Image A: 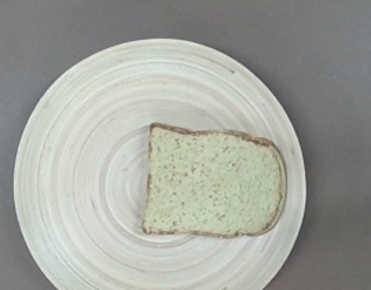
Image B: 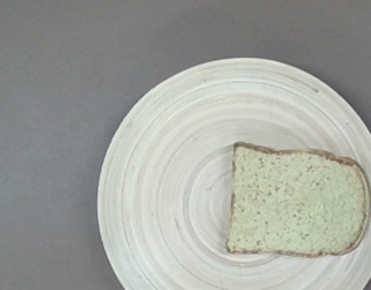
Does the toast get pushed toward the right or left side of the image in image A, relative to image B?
Left.

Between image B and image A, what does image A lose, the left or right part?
Left.

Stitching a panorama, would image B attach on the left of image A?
Yes.

